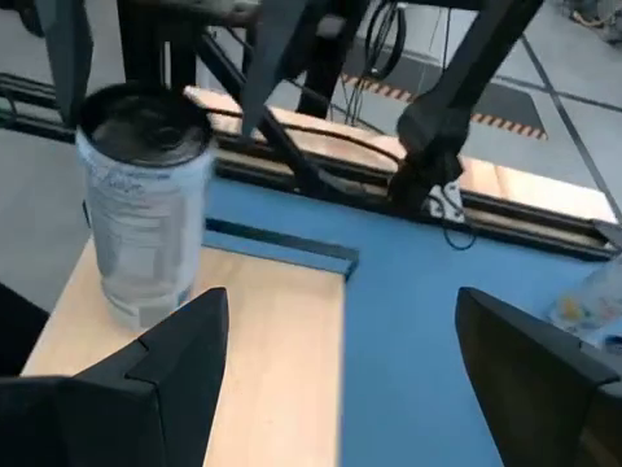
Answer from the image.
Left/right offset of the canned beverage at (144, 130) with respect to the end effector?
Left by 2.9 inches.
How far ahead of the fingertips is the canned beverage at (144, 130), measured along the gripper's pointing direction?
2.7 inches.
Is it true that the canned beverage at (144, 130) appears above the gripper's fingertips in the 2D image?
Yes.
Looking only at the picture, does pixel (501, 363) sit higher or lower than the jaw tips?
Lower.
